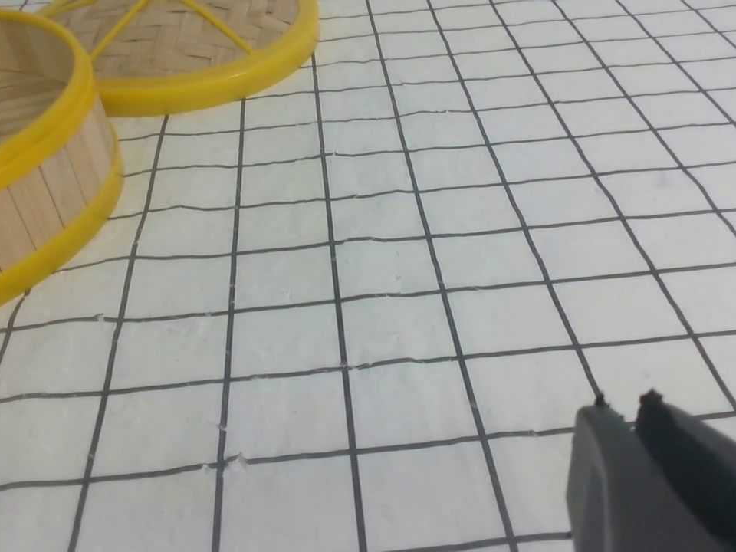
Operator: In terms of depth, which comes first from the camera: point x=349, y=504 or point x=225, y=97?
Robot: The nearer one is point x=349, y=504.
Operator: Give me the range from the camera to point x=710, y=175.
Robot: Its depth is about 35.7 cm.
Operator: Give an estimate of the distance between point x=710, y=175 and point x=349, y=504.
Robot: 25.2 cm or so.
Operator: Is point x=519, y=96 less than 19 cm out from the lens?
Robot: No.
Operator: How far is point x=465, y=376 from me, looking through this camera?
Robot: 27.0 cm.
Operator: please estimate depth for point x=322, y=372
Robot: Close to 27.6 cm.
